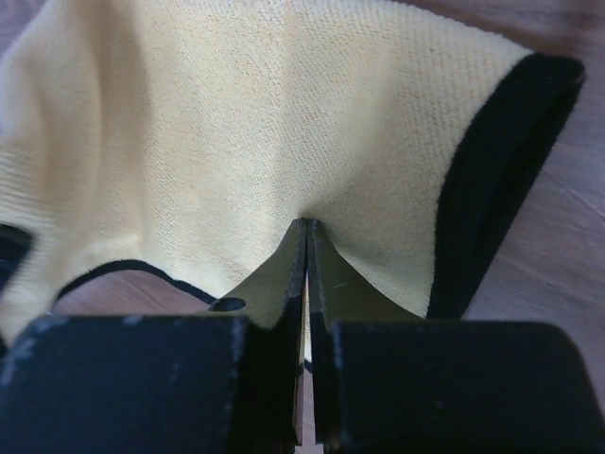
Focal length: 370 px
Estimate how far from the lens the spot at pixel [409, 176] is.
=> around 5.3 inches
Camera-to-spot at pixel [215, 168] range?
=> around 6.7 inches
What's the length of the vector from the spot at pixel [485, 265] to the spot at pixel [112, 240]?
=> around 7.7 inches
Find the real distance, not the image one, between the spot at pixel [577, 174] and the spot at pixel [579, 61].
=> around 1.3 inches
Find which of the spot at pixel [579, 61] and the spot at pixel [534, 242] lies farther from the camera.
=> the spot at pixel [534, 242]
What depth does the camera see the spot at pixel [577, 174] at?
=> around 4.4 inches
